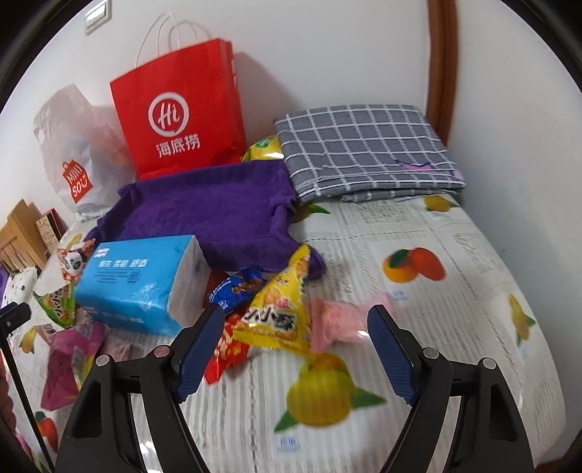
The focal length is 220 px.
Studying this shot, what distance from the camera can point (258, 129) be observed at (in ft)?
1.467

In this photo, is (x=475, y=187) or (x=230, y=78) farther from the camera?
(x=475, y=187)

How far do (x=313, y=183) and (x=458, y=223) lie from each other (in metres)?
0.235

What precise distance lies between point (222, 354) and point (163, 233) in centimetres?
22.8

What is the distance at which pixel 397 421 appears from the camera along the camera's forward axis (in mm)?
121

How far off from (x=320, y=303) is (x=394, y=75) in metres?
0.520

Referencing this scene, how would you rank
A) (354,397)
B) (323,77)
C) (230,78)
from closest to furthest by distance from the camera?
(354,397)
(230,78)
(323,77)

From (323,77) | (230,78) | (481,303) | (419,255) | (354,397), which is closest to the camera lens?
(354,397)

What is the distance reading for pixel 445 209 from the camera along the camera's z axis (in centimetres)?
30.6

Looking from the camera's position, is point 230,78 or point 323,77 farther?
point 323,77

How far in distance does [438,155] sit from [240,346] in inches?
18.73

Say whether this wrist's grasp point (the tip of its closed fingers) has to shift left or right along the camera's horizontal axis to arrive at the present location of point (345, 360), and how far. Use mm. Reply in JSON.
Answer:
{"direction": "right", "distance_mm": 41}

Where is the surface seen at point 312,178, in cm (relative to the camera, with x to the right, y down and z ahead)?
(2.5, -10.0, 31.2)

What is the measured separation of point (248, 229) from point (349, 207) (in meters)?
0.145

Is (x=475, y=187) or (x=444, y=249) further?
(x=475, y=187)

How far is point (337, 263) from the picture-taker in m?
0.243

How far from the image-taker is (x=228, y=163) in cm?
38.2

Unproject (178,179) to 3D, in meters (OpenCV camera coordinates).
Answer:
(-0.224, -0.129, 0.374)

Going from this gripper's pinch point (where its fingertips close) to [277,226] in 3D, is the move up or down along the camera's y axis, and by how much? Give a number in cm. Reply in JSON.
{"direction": "up", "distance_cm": 5.8}

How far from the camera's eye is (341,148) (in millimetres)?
364

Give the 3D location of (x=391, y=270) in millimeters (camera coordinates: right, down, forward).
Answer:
(105, 25, 230)

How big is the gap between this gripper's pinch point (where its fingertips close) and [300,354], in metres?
0.069

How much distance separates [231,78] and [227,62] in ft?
0.124

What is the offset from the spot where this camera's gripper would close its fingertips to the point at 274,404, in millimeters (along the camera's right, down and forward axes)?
(-18, 85, 14)

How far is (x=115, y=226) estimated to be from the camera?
0.307m

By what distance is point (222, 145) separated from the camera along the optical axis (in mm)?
354

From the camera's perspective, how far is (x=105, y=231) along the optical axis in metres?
0.280
